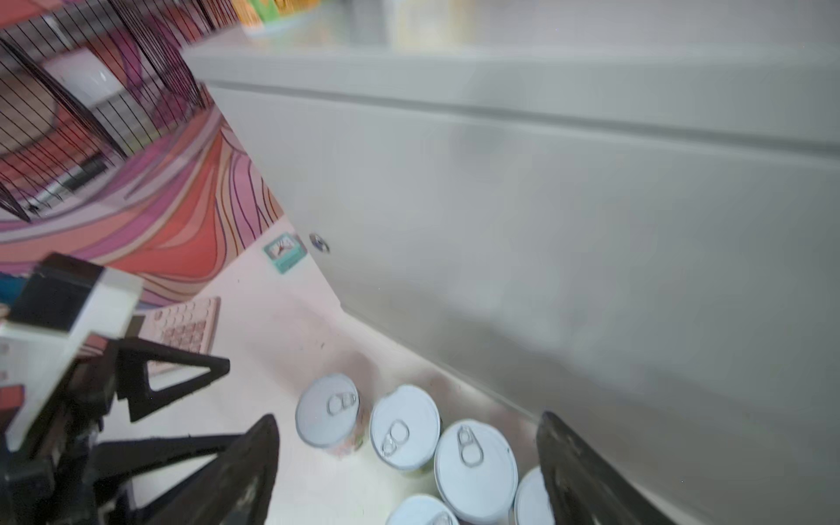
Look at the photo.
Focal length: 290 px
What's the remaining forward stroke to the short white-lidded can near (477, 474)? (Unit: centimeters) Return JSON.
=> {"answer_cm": 9.5}
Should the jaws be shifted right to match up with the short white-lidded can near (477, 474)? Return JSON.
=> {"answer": true}
